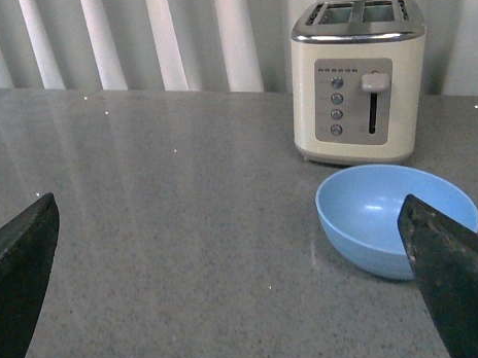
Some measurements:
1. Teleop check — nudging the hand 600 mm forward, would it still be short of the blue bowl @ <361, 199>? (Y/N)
N
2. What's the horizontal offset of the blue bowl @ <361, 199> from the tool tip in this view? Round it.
right by 0.18 m
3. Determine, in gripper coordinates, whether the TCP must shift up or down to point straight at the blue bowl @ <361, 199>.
down
